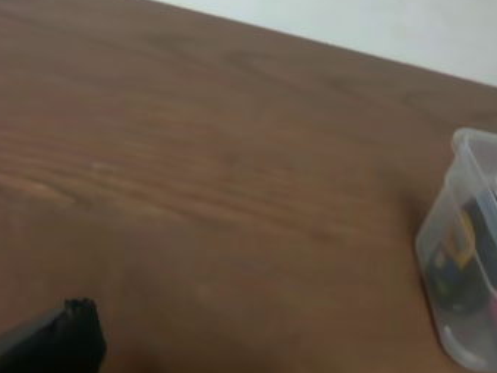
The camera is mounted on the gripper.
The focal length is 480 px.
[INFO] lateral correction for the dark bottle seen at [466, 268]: right
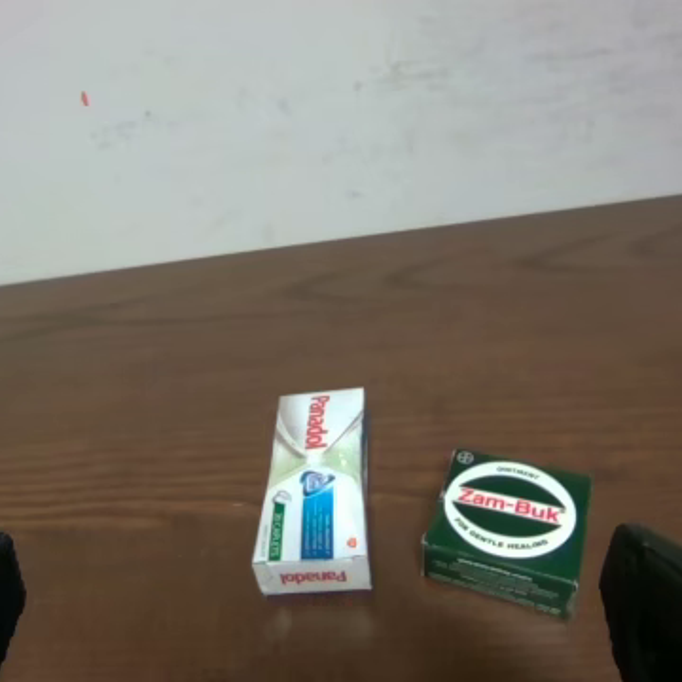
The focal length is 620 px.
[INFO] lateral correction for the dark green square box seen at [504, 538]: right
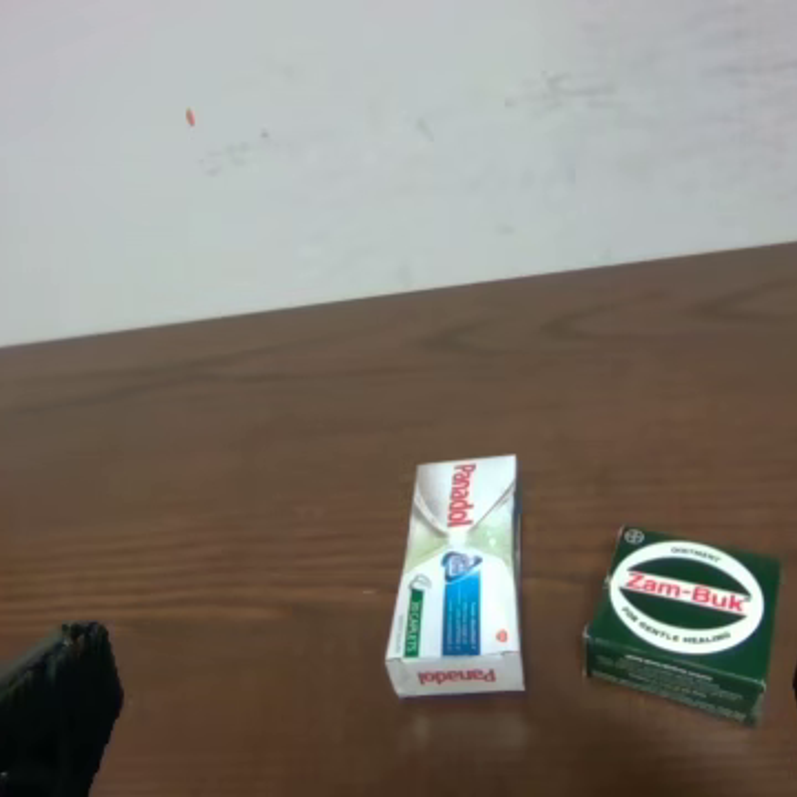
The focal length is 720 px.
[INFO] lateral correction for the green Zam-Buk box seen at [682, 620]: right
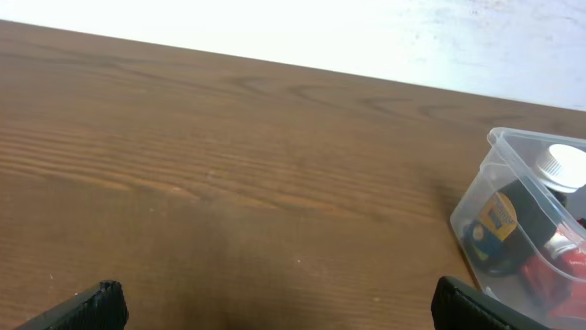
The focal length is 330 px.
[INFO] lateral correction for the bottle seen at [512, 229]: right
